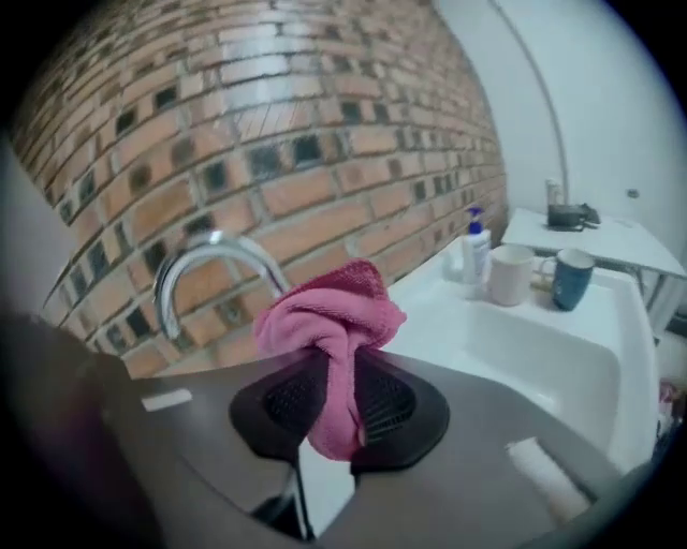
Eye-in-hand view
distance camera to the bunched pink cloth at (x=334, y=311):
0.096 m
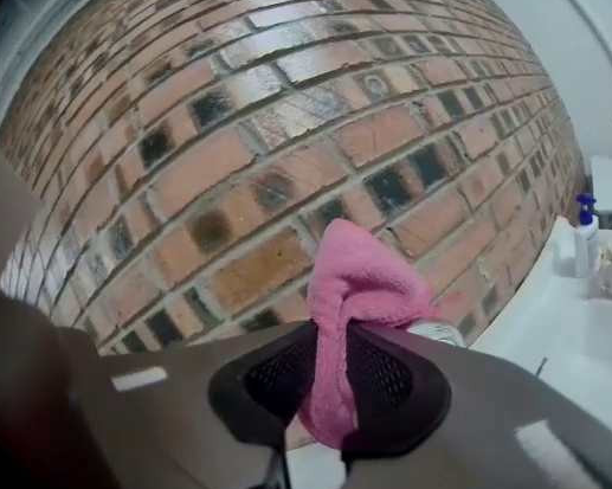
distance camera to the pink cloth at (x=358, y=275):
0.097 m
